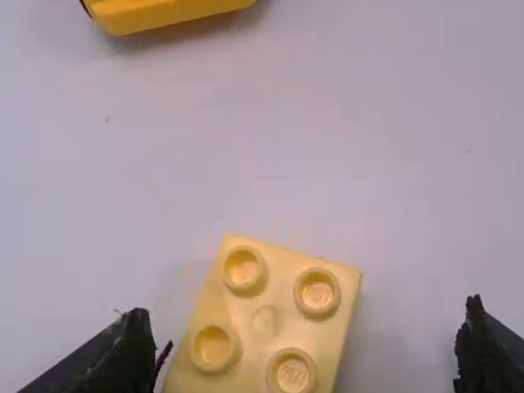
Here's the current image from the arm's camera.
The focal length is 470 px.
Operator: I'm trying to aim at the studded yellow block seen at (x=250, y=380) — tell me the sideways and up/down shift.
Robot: left: 0.010 m, down: 0.004 m
